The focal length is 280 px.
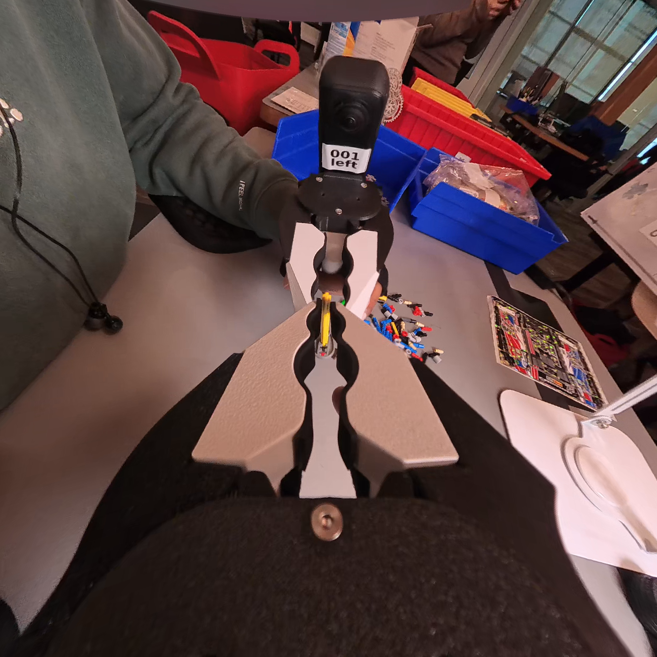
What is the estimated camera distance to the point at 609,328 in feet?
5.31

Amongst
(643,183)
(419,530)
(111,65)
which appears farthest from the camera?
(643,183)

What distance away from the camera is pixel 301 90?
0.78 m

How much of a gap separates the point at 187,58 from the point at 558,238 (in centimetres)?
95.5

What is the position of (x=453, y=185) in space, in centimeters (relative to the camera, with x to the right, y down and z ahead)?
(23.8, -27.2, 52.5)

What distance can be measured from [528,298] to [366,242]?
50.1 centimetres

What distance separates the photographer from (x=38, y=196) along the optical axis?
7.02 inches

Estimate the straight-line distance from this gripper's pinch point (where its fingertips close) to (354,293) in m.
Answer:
0.05

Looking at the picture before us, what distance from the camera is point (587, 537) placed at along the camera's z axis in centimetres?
27.1

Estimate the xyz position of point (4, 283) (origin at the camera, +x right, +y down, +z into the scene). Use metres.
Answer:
(-0.191, -0.026, 0.163)

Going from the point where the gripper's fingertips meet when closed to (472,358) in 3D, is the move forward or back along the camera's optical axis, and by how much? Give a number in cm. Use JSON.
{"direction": "forward", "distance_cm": 23.1}

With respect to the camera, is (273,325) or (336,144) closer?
(336,144)

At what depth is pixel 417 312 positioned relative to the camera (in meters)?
0.40

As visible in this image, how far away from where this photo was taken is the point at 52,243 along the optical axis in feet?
0.62

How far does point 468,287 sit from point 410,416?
0.50m

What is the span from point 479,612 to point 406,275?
1.474 ft

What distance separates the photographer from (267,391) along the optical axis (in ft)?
0.27

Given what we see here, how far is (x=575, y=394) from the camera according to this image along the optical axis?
1.358 ft

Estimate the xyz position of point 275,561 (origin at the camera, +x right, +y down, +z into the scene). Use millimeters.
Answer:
(-9, 38, 45)

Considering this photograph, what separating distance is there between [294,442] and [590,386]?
56.6 centimetres

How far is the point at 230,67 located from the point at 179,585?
0.94 metres

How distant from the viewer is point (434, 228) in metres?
0.56

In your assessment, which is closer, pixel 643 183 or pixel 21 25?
pixel 21 25

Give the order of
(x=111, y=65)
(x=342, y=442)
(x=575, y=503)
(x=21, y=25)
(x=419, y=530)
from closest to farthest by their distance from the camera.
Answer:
(x=419, y=530) < (x=342, y=442) < (x=21, y=25) < (x=111, y=65) < (x=575, y=503)

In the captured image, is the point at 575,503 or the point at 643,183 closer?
the point at 575,503

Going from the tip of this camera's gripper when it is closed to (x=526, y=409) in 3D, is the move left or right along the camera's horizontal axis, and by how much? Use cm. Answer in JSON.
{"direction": "right", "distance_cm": 25.4}

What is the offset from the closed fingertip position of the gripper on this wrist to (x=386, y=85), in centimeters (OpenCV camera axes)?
(3.6, -13.8, 2.1)
